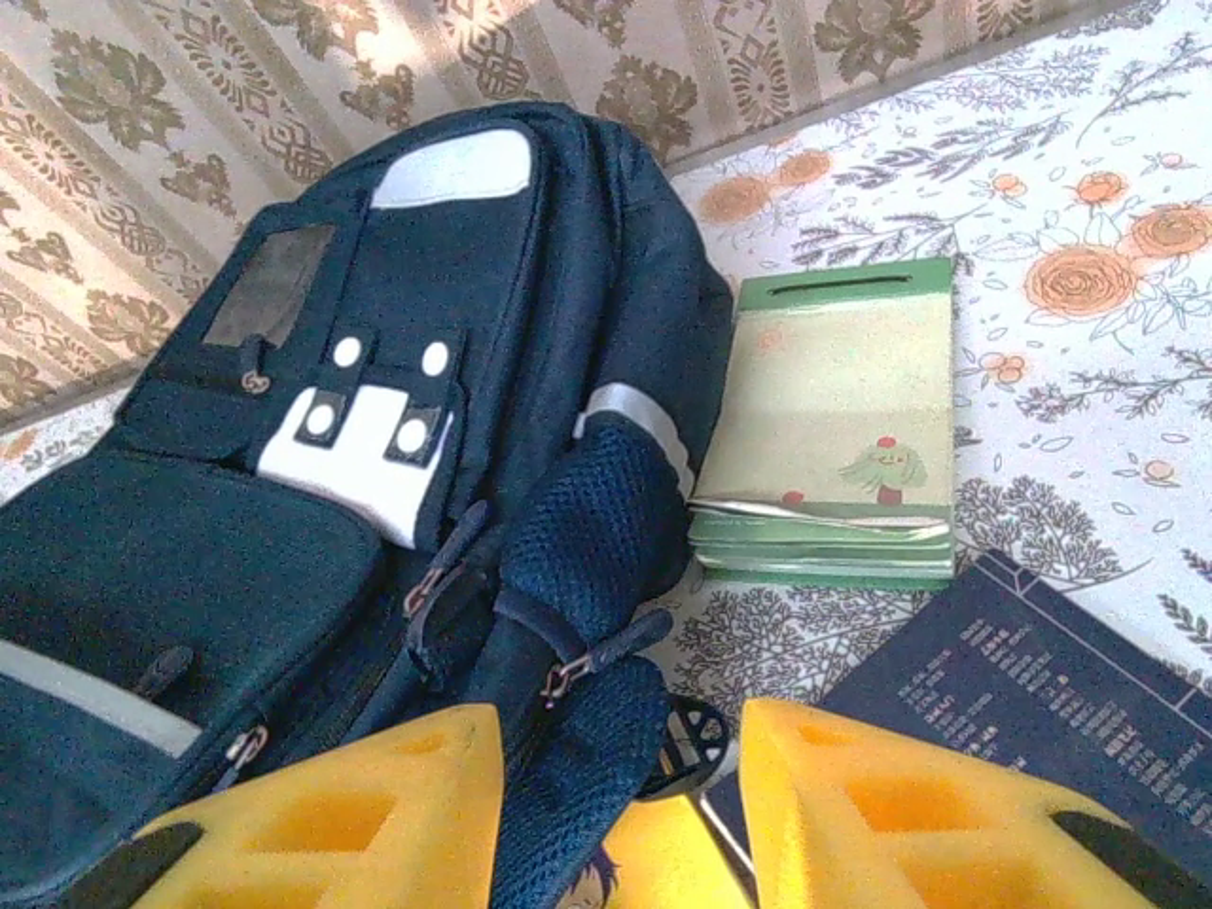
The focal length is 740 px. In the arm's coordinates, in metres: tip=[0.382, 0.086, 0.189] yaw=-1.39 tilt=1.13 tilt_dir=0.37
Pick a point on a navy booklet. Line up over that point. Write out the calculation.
Navy booklet: at (1008, 677)
Going straight down, the gripper lands at: (837, 895)
Error right in the picture ≈ 0.064 m
Error up in the picture ≈ 0.052 m
Picture right, in the arm's axes = (cos(yaw), sin(yaw)) = (cos(-1.39), sin(-1.39)) = (0.180, -0.984)
Picture up, in the arm's axes = (-sin(yaw), cos(yaw)) = (0.984, 0.180)
Move = error right * picture right + error up * picture up = 0.064 * (0.180, -0.984) + 0.052 * (0.984, 0.180) = (0.063, -0.054) m
New position = tip + move = (0.382, 0.086) + (0.063, -0.054) = (0.445, 0.032) m
Distance to move = sqrt(0.063^2 + (-0.054)^2) = 0.083 m
Lined up to begin with (within 0.02 m)? 0.083 >= 0.02, so no
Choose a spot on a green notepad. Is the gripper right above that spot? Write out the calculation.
Green notepad: at (826, 478)
Going straight down, the gripper lands at: (837, 895)
Error right in the picture ≈ 0.026 m
Error up in the picture ≈ 0.129 m
Picture right, in the arm's axes = (cos(yaw), sin(yaw)) = (cos(-1.39), sin(-1.39)) = (0.180, -0.984)
Picture up, in the arm's axes = (-sin(yaw), cos(yaw)) = (0.984, 0.180)
Move = error right * picture right + error up * picture up = 0.026 * (0.180, -0.984) + 0.129 * (0.984, 0.180) = (0.132, -0.002) m
New position = tip + move = (0.382, 0.086) + (0.132, -0.002) = (0.514, 0.084) m
Distance to move = sqrt(0.132^2 + (-0.002)^2) = 0.132 m
Lined up (within 0.02 m)? 0.132 >= 0.02, so no
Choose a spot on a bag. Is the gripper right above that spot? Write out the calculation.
Bag: at (385, 491)
Going straight down, the gripper lands at: (837, 895)
Error right in the picture ≈ -0.137 m
Error up in the picture ≈ 0.140 m
Picture right, in the arm's axes = (cos(yaw), sin(yaw)) = (cos(-1.39), sin(-1.39)) = (0.180, -0.984)
Picture up, in the arm's axes = (-sin(yaw), cos(yaw)) = (0.984, 0.180)
Move = error right * picture right + error up * picture up = -0.137 * (0.180, -0.984) + 0.140 * (0.984, 0.180) = (0.113, 0.160) m
New position = tip + move = (0.382, 0.086) + (0.113, 0.160) = (0.495, 0.246) m
Distance to move = sqrt(0.113^2 + 0.160^2) = 0.196 m
Lined up (within 0.02 m)? 0.196 >= 0.02, so no
